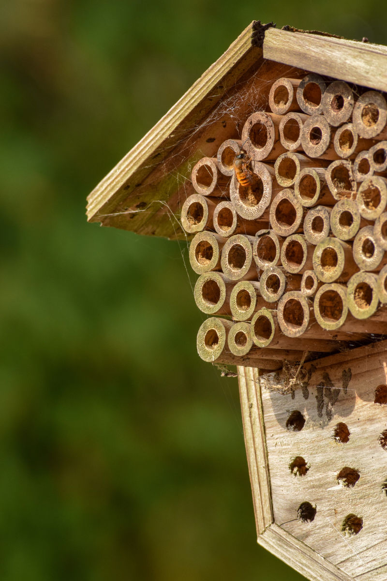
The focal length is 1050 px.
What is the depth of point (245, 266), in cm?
33.1
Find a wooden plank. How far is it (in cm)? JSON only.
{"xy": [256, 445], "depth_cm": 37.5}
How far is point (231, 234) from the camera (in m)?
0.339
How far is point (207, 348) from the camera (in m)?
0.338
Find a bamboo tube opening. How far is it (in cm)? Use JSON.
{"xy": [363, 294], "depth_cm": 29.9}
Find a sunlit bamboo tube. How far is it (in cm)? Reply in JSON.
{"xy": [280, 340], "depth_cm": 32.3}
